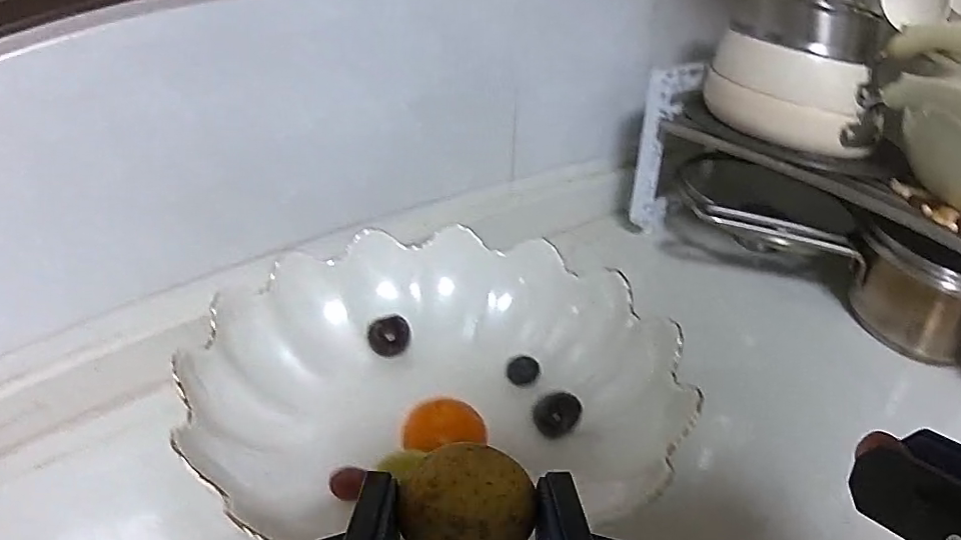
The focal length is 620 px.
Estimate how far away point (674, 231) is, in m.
0.611
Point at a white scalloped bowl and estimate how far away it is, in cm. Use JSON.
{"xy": [274, 354], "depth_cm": 38.0}
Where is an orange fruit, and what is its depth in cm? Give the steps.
Location: (444, 424)
Edges: (401, 428), (482, 418)
Size in pixels = sqrt((482 - 401)^2 + (428 - 418)^2) = 82 px
Real size: about 4.4 cm
Depth = focal length * real size / size in pixels = 620 * 4.4 / 82 = 33.3 cm
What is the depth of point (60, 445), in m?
0.345
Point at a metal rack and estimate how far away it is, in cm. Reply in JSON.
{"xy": [855, 184], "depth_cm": 42.0}
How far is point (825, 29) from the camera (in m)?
0.395
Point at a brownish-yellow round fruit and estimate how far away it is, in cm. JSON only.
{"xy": [466, 504], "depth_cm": 11.2}
